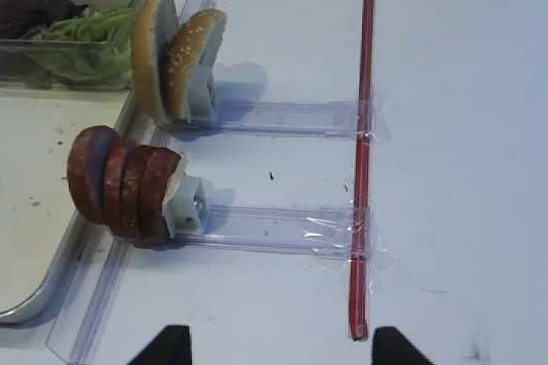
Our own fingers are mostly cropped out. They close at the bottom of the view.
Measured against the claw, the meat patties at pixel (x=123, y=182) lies left.
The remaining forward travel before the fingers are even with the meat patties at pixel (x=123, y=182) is 0.20 m.
